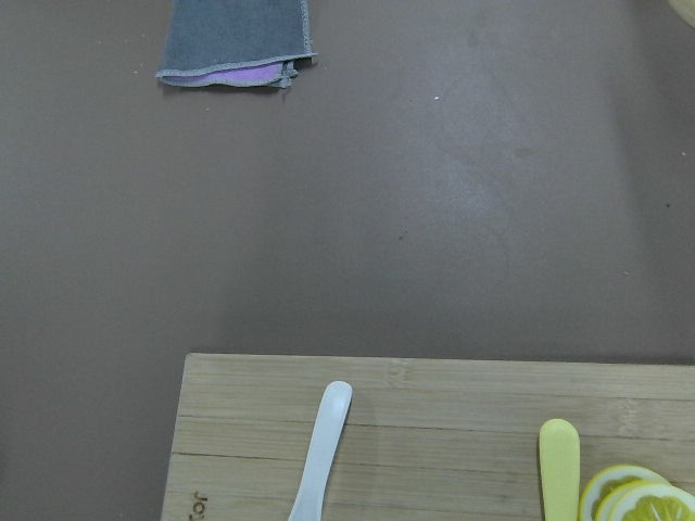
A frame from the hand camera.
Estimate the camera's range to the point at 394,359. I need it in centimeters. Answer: 32 centimeters
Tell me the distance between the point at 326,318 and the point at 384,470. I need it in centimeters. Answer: 11 centimeters
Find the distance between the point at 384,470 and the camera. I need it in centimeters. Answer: 30 centimeters
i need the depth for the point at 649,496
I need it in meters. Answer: 0.26 meters
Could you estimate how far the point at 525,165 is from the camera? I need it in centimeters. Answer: 37 centimeters
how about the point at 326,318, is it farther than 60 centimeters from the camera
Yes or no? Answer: no
